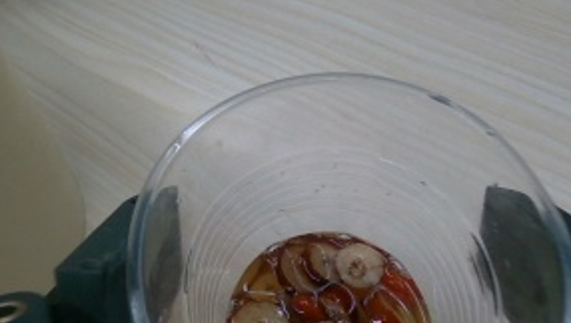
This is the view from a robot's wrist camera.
Prompt: For the surface at [454, 32] and the surface at [568, 106], how much farther from the camera is the first, in inches?
Response: About 1.4 inches.

Prompt: If I'm looking through this camera, how far away is the surface at [456, 48], in inches?
Response: About 9.3 inches from the camera.

Prompt: How far is the surface at [340, 64] from where the picture was taken, in inches?
Response: Estimated at 9.1 inches.

Prompt: How do the surface at [544, 150] and the surface at [64, 42] compare, which is closer to the camera?
Response: Looks like the surface at [544, 150].

Prompt: How far from the camera would you say the surface at [472, 104] is, in inches?
Response: That's 8.3 inches.

Prompt: What's the distance between the surface at [456, 48] and the surface at [568, 106], in inches?
Response: Roughly 2.5 inches.

Prompt: what's the real distance the surface at [472, 104] to the surface at [544, 150]
Answer in inches.
Response: Around 1.5 inches, point to point.

